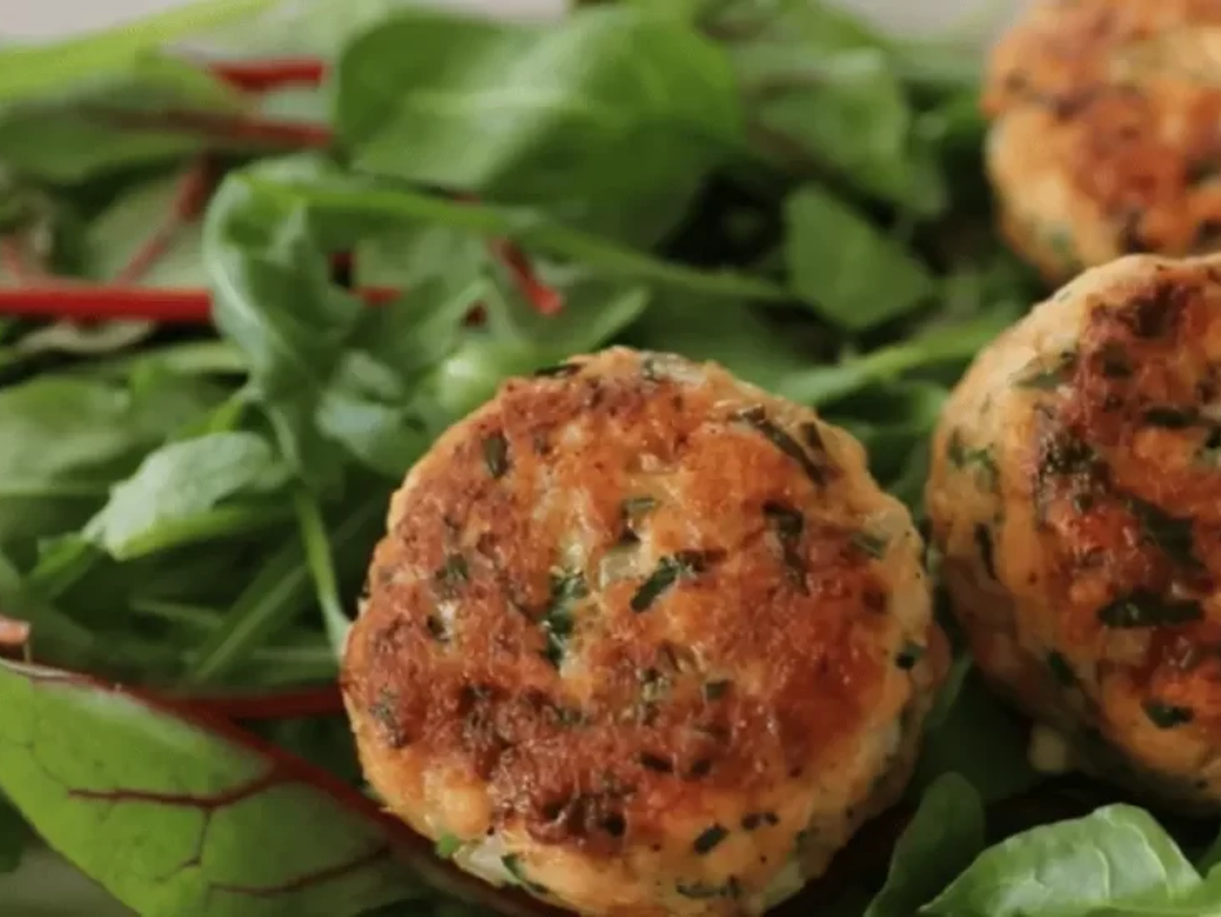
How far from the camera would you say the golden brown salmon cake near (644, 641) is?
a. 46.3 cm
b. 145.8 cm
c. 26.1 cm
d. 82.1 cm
c. 26.1 cm
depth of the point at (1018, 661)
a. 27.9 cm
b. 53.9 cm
a. 27.9 cm
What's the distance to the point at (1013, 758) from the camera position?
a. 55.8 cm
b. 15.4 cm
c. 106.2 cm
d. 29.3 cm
d. 29.3 cm
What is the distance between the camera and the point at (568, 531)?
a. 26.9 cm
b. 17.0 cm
a. 26.9 cm
